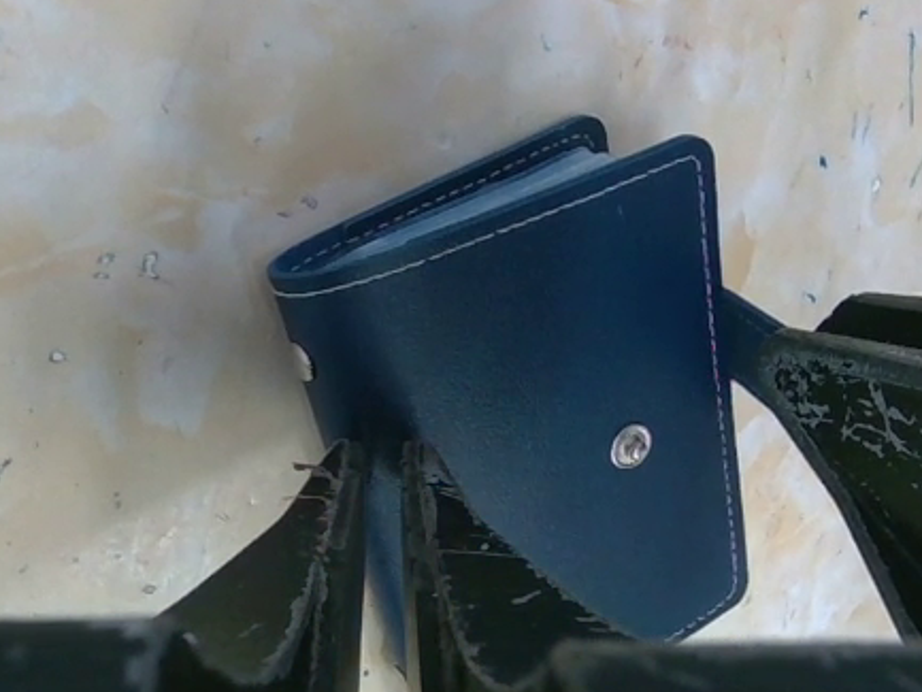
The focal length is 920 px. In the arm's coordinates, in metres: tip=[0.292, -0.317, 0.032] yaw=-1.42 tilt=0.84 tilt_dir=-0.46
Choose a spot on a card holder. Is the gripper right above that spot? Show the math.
Card holder: pixel (501, 314)
Going straight down, the gripper lands at: (379, 463)
Offset right in the picture: about 0.018 m
Offset up in the picture: about 0.025 m
Picture right, in the arm's axes = (cos(yaw), sin(yaw)) = (cos(-1.42), sin(-1.42)) = (0.150, -0.989)
Picture up, in the arm's axes = (-sin(yaw), cos(yaw)) = (0.989, 0.150)
Move = offset right * picture right + offset up * picture up = 0.018 * (0.150, -0.989) + 0.025 * (0.989, 0.150) = (0.027, -0.014) m
Target = tip + move = (0.292, -0.317) + (0.027, -0.014) = (0.319, -0.331) m
Length of the move = sqrt(0.027^2 + (-0.014)^2) = 0.030 m
Lined up (within 0.02 m)? 0.030 >= 0.02, so no
